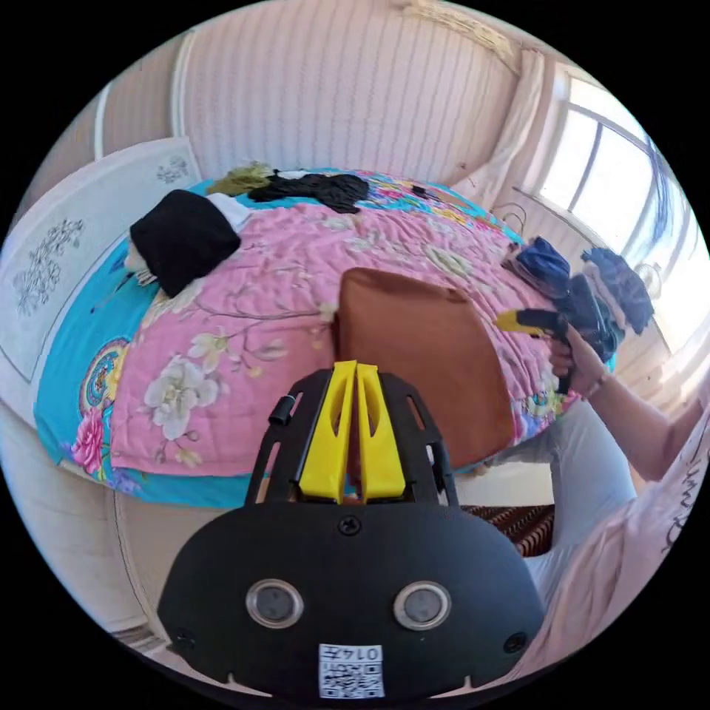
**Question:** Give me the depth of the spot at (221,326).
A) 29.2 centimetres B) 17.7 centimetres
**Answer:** A) 29.2 centimetres

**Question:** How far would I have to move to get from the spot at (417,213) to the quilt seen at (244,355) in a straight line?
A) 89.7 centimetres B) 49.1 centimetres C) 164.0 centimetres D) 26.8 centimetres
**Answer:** A) 89.7 centimetres

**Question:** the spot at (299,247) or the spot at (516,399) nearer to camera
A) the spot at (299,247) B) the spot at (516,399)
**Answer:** B) the spot at (516,399)

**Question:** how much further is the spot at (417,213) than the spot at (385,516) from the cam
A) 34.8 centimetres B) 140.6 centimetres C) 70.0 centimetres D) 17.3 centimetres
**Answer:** C) 70.0 centimetres

